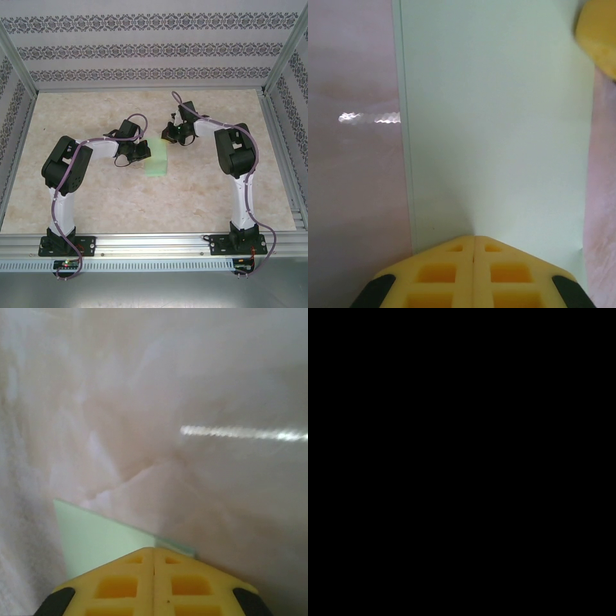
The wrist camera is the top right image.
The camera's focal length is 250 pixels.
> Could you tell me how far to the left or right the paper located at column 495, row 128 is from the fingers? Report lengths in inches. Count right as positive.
+0.3
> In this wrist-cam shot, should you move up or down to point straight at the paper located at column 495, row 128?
up
